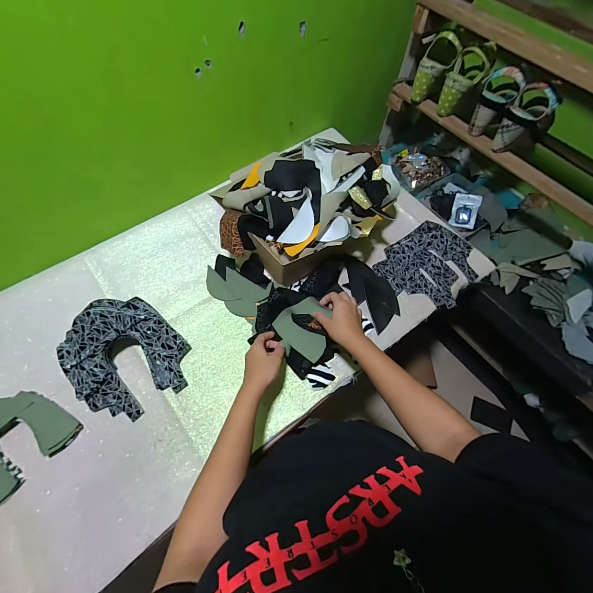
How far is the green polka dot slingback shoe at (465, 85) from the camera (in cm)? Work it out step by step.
Edges: (483, 50), (438, 115)
Actual span across the line of sight ≈ 19.5 cm
Span in pixels = √((483 - 438)² + (115 - 50)²) = 79 px
Focal length ≈ 290 px
Depth = focal length · actual span / span in pixels = 290 · 19.5 / 79 = 71.6 cm
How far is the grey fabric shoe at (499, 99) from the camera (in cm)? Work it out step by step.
Edges: (523, 73), (468, 130)
Actual span across the line of sight ≈ 18.6 cm
Span in pixels = √((523 - 468)² + (130 - 73)²) = 79 px
Depth = focal length · actual span / span in pixels = 290 · 18.6 / 79 = 68.3 cm
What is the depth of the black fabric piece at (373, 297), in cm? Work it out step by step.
Edges: (346, 255), (389, 322)
Actual span across the line of sight ≈ 18.6 cm
Span in pixels = √((389 - 346)² + (322 - 255)²) = 80 px
Depth = focal length · actual span / span in pixels = 290 · 18.6 / 80 = 67.4 cm
